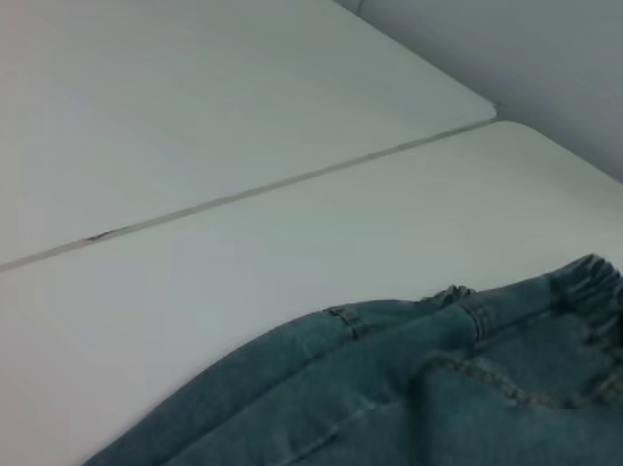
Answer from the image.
distance the waistband at pixel (614, 326) and the point at (157, 372)
Use centimeters. Roughly is fine. Say it as you would aloud.
Twenty-nine centimetres
how far is it the point at (71, 190) to the point at (169, 221)
Use centimeters. Roughly is fine. Say it as you would aloud.
Five centimetres
Less than 100 centimetres from the camera: is that where the point at (247, 256) is?
Yep
